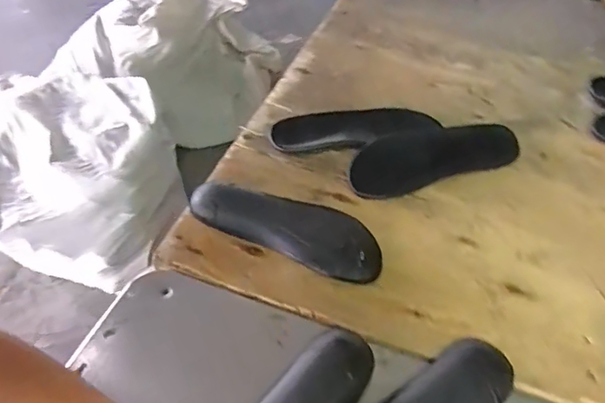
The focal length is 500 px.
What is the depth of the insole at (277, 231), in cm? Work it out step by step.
Edge pixels: (195, 188), (382, 268)
Real size ≈ 26.9 cm
Size in the image = √((382 − 195)² + (268 − 188)²) = 203 px
Distance from the camera = focal length × real size / size in the image = 500 × 26.9 / 203 = 66.3 cm
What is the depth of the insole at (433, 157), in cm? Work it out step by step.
Edge pixels: (349, 178), (512, 131)
Real size ≈ 25.5 cm
Size in the image = √((512 − 349)² + (178 − 131)²) = 170 px
Distance from the camera = focal length × real size / size in the image = 500 × 25.5 / 170 = 75.0 cm
